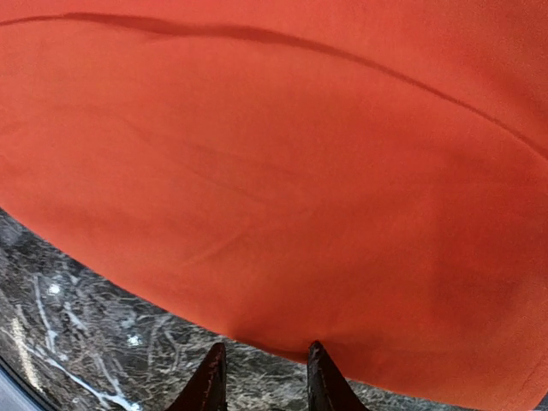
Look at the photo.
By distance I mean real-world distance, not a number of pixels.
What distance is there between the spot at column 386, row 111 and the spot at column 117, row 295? approx 0.131 m
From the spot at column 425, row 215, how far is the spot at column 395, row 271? About 0.020 m apart.
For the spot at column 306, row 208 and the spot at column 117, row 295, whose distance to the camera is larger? the spot at column 117, row 295
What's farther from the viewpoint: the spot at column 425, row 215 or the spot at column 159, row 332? The spot at column 159, row 332.
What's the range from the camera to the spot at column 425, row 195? Approximately 0.077 m.
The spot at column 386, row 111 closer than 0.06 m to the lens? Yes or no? No
